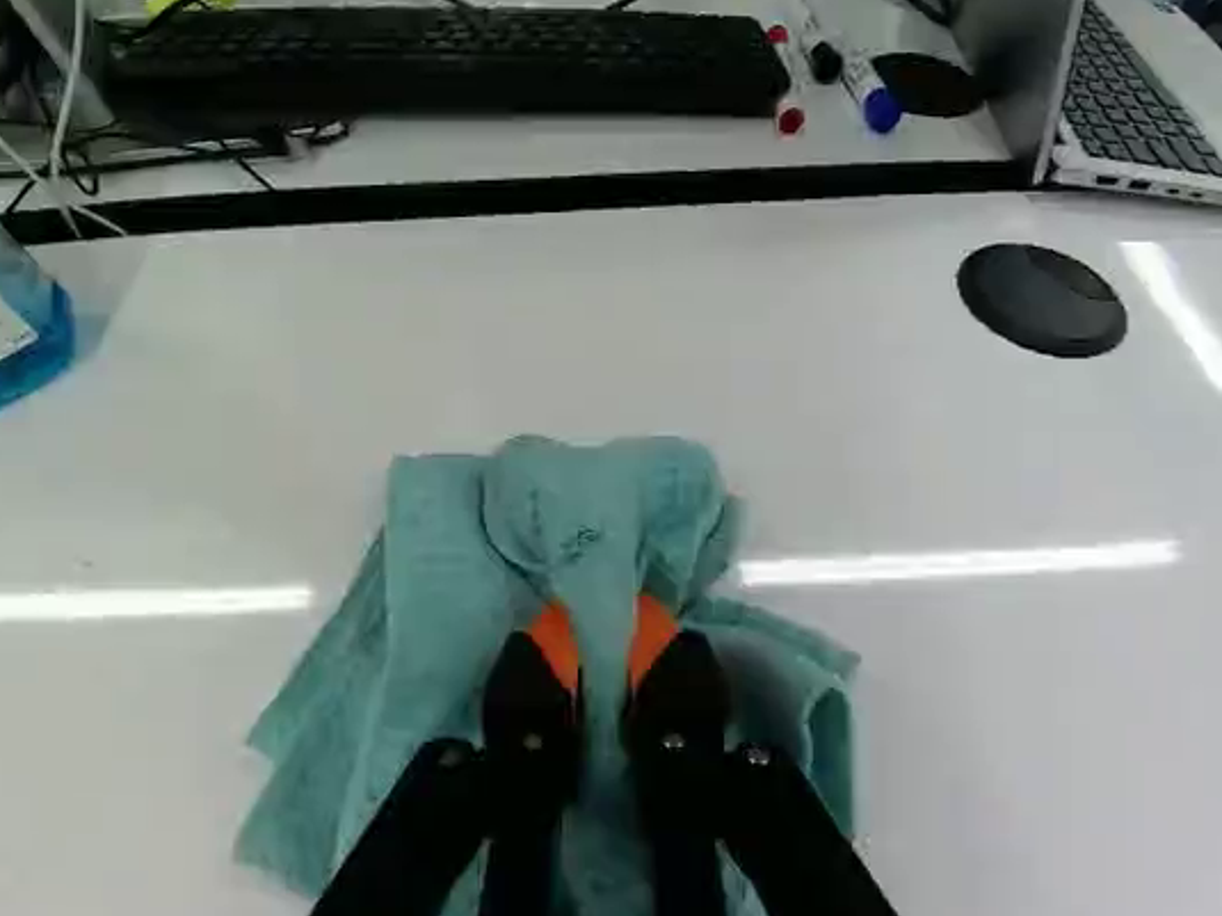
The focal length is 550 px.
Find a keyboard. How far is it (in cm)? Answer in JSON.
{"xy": [220, 71], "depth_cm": 33.0}
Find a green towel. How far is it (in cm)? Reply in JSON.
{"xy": [519, 528], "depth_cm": 16.6}
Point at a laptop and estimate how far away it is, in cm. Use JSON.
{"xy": [1113, 94], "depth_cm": 36.7}
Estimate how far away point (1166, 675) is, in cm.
20.2
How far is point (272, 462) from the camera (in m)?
0.244
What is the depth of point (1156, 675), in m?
0.203
